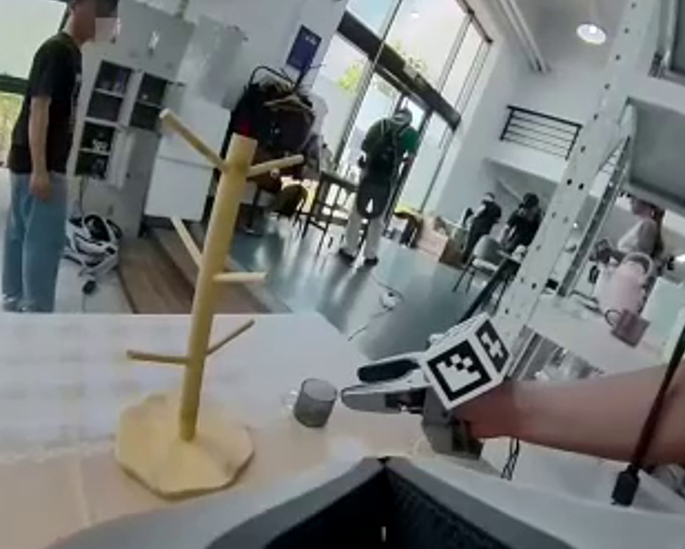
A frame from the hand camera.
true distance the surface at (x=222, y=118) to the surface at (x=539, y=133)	5.39 m
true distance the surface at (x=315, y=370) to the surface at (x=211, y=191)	3.15 m
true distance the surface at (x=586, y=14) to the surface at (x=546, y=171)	2.76 m
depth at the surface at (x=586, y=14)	3.74 m
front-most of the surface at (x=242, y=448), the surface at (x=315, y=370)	the surface at (x=242, y=448)
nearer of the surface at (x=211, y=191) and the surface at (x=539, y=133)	the surface at (x=211, y=191)
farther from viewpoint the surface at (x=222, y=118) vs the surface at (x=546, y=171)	the surface at (x=546, y=171)
